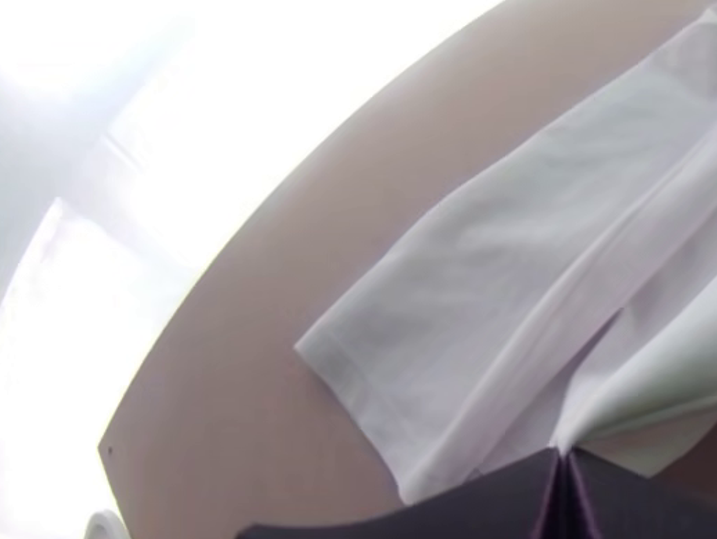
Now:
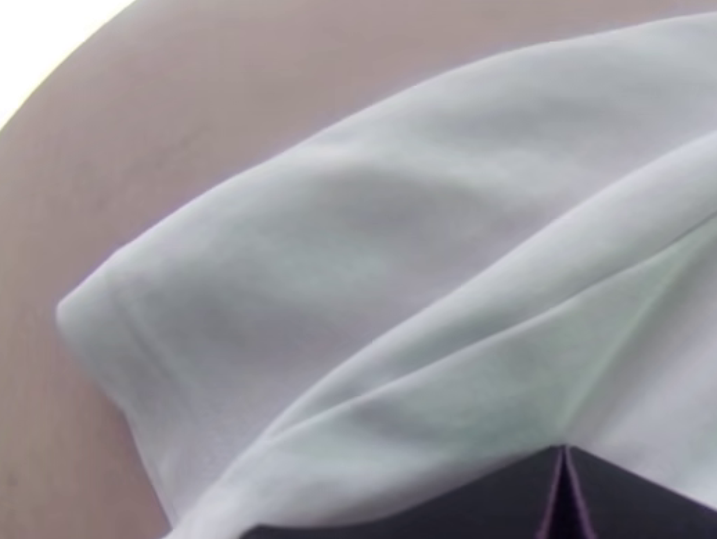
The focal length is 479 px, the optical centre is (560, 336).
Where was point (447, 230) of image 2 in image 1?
[468, 281]
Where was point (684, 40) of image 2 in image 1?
[560, 151]
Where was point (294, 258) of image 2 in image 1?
[409, 308]
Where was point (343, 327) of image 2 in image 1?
[434, 328]
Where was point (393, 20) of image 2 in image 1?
[422, 194]
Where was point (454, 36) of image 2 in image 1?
[452, 195]
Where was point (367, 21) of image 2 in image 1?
[410, 198]
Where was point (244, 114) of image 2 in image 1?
[368, 257]
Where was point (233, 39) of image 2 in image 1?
[346, 222]
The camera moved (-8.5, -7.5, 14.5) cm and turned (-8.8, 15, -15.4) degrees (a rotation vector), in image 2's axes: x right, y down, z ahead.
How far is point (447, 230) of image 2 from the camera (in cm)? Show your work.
Match in image 1: (468, 281)
Lens distortion: small
Without the rotation = (468, 281) rotated by (8.8, -15, 15.4) degrees = (355, 153)
Shift in x = 355 − 447 = -92 px
Pixels from centre = 355 − 560 = -205 px
Depth = (focal length × move right − pixels from centre × move ahead) / shift = (479 × (-8.5) − (-205) × 14.5) / (-92) = (-4071.5 − (-2972.5)) / (-92) = -1099 / (-92) = 11.9 cm
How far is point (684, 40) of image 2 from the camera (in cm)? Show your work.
Match in image 1: (560, 151)
Lens distortion: too large to triangulate
Depth ≈ 15.1 cm
